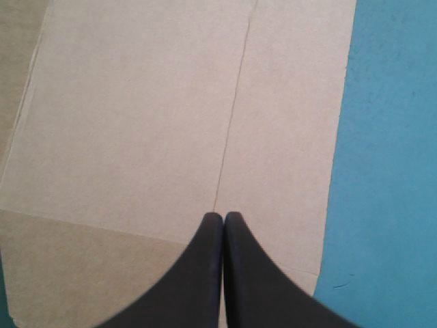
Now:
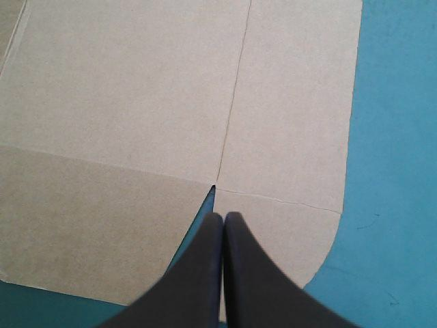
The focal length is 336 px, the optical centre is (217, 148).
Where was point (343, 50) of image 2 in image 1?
[327, 116]
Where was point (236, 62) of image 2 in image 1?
[226, 129]
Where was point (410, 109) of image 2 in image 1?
[387, 175]
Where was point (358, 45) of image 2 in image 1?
[341, 111]
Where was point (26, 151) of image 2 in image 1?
[38, 217]
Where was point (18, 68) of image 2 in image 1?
[27, 139]
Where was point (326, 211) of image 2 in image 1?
[304, 272]
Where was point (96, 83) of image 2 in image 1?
[98, 152]
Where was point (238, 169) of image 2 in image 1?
hidden
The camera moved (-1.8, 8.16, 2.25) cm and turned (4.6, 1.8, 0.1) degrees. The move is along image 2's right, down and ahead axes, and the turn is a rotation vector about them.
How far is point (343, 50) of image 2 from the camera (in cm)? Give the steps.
Same point in image 1: (327, 116)
Lens distortion: small
Without the rotation = (327, 116) rotated by (-4.6, -1.8, -0.1) degrees = (315, 143)
Parallax in y = 143 - 50 = 93 px
Pixels from centre = 143 - 148 = -5 px
Depth = (focal length * move down - pixels from centre * move ahead) / parallax = (336 * 8.16 - (-5) * 2.25) / 93 = (2741.76 - (-11.25)) / 93 = 2753.01 / 93 = 29.6 cm
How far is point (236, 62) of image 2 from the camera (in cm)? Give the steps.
Same point in image 1: (226, 129)
Lens distortion: small
Without the rotation = (226, 129) rotated by (-4.6, -1.8, -0.1) degrees = (215, 156)
Parallax in y = 156 - 62 = 94 px
Pixels from centre = 156 - 148 = 8 px
Depth = (focal length * move down - pixels from centre * move ahead) / parallax = (336 * 8.16 - 8 * 2.25) / 94 = (2741.76 - 18) / 94 = 2723.76 / 94 = 29.0 cm
